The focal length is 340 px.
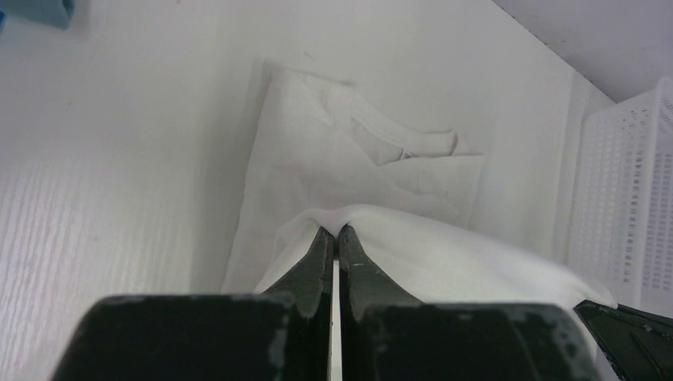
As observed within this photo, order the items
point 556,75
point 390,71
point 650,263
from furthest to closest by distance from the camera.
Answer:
point 650,263, point 556,75, point 390,71

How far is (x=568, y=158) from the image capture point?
1.780 ft

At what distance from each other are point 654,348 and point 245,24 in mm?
385

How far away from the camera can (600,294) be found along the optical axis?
255mm

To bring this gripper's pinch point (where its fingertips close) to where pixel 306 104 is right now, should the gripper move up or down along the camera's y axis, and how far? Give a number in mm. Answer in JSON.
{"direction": "up", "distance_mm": 96}

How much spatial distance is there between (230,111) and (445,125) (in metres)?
0.242

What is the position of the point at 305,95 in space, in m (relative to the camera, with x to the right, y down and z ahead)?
(-0.032, -0.085, 0.302)

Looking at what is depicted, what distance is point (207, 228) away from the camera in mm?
261

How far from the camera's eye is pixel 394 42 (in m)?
0.353

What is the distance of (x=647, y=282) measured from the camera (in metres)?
0.603

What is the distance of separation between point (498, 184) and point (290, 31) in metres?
0.319

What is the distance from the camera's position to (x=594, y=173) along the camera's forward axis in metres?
0.528

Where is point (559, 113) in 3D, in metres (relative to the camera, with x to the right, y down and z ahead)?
(0.334, -0.121, 0.525)

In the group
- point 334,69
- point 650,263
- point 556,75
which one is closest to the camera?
point 334,69

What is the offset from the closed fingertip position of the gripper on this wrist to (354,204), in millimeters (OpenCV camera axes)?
(14, -7, 182)

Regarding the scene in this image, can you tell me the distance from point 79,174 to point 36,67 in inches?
2.68

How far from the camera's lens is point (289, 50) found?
0.963 ft

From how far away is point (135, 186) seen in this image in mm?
236

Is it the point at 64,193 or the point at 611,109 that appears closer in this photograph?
the point at 64,193

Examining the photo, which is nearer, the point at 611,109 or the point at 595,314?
the point at 595,314

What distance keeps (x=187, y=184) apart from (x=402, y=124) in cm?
21.8

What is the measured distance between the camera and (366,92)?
336 millimetres

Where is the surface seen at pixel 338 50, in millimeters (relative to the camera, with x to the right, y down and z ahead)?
(-4, -132, 319)

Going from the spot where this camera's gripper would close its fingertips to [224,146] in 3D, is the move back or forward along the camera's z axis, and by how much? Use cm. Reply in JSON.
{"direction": "forward", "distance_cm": 11.7}

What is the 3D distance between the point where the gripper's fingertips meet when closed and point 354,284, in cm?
6.6

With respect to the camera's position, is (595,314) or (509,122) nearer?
(595,314)

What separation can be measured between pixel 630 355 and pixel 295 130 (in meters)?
0.307
